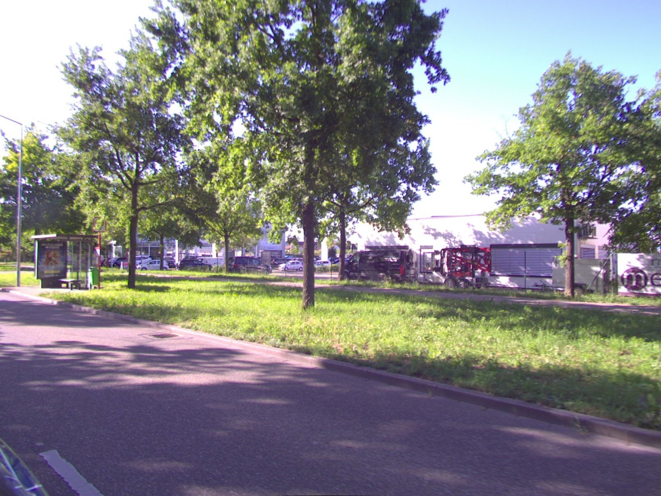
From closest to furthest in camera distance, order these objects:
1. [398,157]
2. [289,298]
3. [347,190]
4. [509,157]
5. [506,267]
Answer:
[398,157] < [347,190] < [289,298] < [509,157] < [506,267]

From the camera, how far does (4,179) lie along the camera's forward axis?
26503mm

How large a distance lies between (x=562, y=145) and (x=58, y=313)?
16.8 m

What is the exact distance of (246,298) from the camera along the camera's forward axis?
14.1 meters

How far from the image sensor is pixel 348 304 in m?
12.1

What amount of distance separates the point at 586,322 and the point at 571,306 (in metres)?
3.89

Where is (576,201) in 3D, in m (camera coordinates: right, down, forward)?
(8.94, -1.66, 15.02)

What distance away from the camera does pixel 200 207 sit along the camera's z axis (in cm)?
1847

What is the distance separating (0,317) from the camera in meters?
10.5

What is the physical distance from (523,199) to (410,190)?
8054 millimetres

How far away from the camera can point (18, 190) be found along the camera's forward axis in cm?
2534

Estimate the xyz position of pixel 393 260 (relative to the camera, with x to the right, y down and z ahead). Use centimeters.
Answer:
(409, 79, 2655)

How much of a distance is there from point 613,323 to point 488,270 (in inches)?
593

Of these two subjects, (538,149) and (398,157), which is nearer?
(398,157)

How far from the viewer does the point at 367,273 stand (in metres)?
27.8

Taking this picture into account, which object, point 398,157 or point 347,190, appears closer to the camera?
point 398,157

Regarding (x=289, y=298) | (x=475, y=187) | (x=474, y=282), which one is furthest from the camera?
(x=474, y=282)

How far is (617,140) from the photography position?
14730 millimetres

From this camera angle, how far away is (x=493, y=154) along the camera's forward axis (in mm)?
16441

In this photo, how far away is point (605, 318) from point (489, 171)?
8.30 metres

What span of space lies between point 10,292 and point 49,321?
1187 centimetres

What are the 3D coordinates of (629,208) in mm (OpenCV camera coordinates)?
(11381, -1463, 15746)

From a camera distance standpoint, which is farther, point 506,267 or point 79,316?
point 506,267
